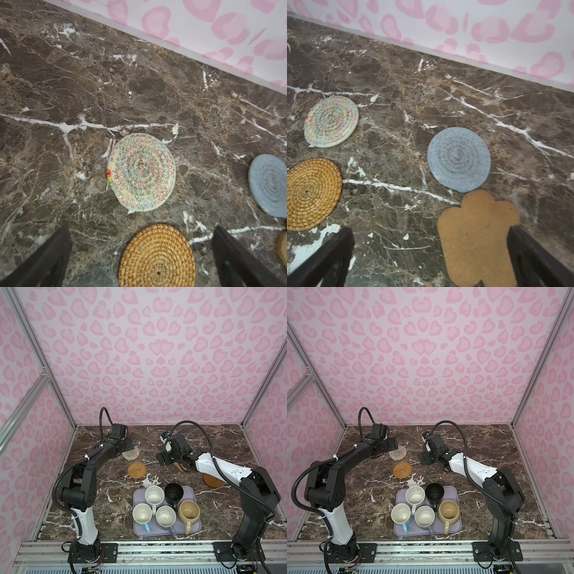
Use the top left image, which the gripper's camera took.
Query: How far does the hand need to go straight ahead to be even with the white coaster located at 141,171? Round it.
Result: Looks like 0.13 m.
